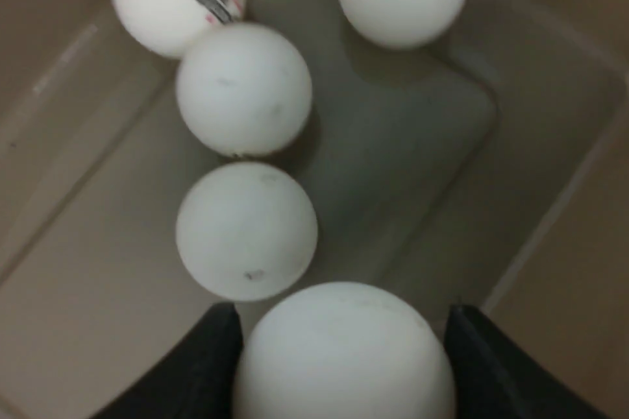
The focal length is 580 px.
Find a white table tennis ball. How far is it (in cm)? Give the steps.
Pixel: (341, 357)
Opposite edges: (242, 355), (445, 355)
Apparent span = 445 - 242 = 203 px
Physical span ≈ 3.5 cm
Depth = focal length × physical span / apparent span = 580 × 3.5 / 203 = 10.0 cm
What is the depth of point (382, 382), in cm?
9.3
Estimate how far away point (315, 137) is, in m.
0.194
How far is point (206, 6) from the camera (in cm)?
17.3
